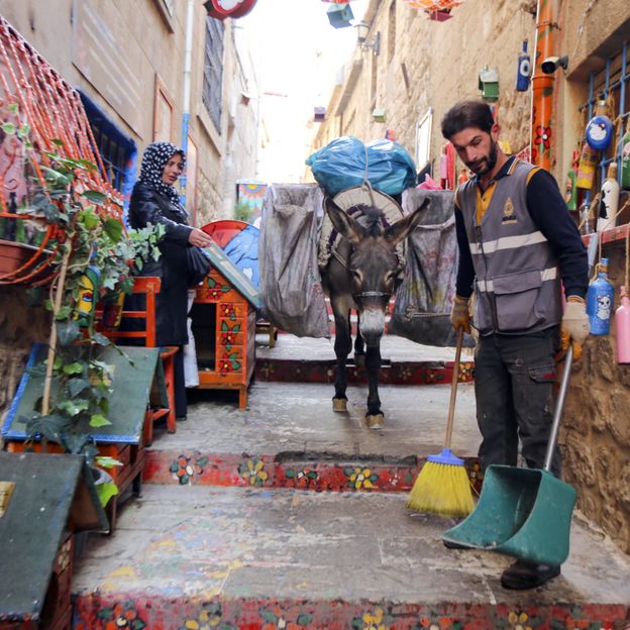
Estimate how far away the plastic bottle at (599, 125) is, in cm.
284.8
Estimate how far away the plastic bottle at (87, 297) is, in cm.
245.1
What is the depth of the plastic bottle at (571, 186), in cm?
310.9
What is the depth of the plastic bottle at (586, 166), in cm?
298.6
